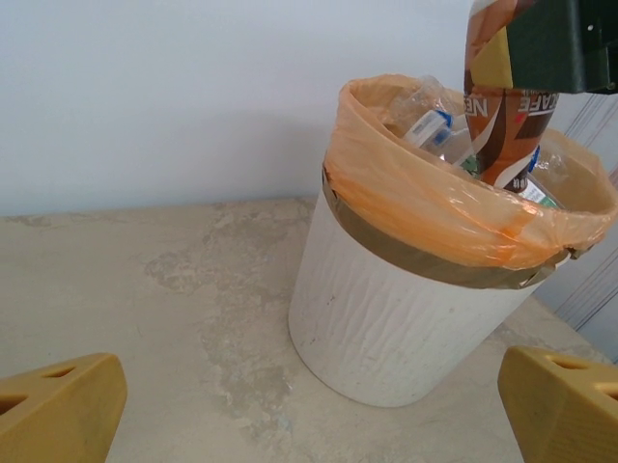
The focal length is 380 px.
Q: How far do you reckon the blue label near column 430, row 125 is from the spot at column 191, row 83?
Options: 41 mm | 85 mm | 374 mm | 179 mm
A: 374 mm
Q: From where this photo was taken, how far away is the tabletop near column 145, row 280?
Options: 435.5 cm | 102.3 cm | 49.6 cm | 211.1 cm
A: 49.6 cm
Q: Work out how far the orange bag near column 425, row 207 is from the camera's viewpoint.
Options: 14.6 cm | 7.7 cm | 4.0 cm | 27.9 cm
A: 27.9 cm
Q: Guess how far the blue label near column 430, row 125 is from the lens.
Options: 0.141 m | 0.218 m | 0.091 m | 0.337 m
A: 0.337 m
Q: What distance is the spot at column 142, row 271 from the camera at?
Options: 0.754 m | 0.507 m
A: 0.507 m
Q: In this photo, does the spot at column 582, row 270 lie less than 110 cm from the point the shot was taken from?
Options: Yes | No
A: Yes
